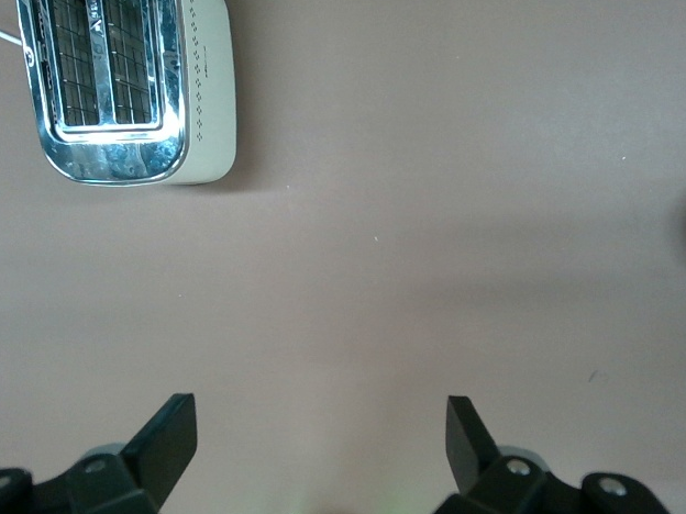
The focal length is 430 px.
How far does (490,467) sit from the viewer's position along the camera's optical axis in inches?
4.16

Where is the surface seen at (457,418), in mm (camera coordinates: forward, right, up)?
(132, 36, -51)

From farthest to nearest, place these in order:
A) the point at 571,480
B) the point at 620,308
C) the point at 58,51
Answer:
the point at 571,480
the point at 620,308
the point at 58,51

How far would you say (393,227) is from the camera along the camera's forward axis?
590 millimetres

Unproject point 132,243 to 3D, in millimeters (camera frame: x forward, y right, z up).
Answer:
(618, -304, 20)

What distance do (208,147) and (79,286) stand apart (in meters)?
0.337

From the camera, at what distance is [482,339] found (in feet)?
2.005

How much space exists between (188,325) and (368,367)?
275 mm

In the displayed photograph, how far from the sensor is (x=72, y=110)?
0.423m

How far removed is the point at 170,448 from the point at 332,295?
18.99 inches

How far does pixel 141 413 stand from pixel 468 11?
0.744 metres

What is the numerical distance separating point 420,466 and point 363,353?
20.6cm

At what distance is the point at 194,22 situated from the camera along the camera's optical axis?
1.392 ft

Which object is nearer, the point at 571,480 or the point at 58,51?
the point at 58,51

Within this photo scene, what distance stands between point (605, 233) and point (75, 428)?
0.851 metres

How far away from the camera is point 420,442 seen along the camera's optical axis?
64.5 centimetres

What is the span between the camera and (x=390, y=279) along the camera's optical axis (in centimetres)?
60.3

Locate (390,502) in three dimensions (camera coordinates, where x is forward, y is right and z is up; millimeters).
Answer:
(667, 76, -390)

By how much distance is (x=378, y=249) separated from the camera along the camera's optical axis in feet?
1.958

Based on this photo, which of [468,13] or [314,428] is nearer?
[468,13]

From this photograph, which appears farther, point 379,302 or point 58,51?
point 379,302

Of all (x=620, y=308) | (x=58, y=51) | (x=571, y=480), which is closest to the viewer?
(x=58, y=51)

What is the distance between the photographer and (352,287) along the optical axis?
60.9cm
